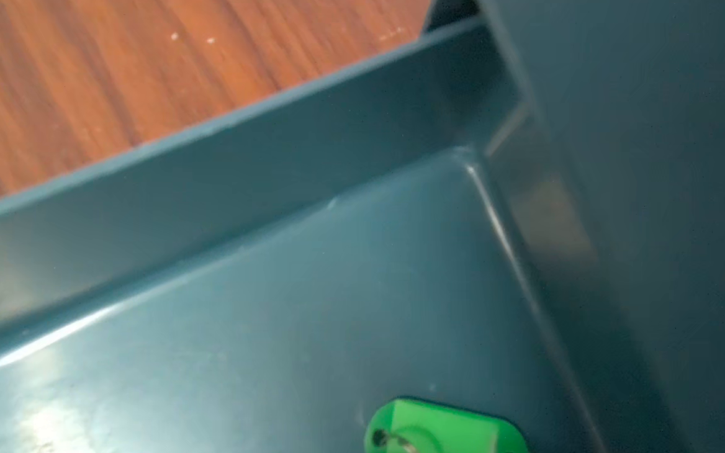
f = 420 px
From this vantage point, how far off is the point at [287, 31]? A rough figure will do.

157 millimetres

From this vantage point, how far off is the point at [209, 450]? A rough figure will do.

113 millimetres

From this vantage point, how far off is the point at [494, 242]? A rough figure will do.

145 millimetres

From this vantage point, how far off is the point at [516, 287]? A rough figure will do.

143 millimetres

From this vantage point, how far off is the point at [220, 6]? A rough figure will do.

154 millimetres

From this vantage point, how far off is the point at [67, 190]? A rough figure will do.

69 millimetres

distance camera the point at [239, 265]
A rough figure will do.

127 millimetres

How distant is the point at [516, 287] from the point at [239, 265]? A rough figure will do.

93 millimetres

